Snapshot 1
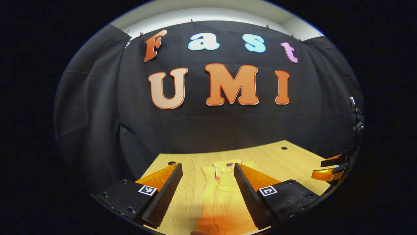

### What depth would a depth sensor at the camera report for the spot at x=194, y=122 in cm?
Around 73.6 cm.

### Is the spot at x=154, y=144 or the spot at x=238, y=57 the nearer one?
The spot at x=238, y=57.

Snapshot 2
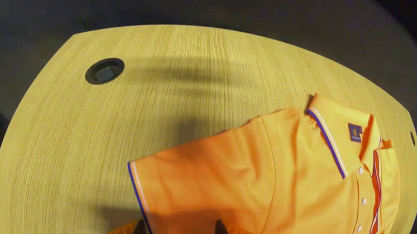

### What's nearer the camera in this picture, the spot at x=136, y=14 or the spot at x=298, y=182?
The spot at x=298, y=182.

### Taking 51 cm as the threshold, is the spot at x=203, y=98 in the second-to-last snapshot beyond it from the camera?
Yes.

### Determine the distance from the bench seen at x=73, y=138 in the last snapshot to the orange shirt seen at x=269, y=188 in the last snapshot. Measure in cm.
Around 21.7 cm.

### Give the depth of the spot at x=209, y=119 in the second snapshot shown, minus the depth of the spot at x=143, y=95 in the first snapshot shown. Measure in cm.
-48.5 cm.

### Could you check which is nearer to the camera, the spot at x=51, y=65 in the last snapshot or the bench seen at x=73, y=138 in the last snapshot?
The bench seen at x=73, y=138 in the last snapshot.

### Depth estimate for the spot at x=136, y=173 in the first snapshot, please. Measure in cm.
Around 71.1 cm.

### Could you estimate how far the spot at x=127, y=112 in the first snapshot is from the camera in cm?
Around 67.7 cm.

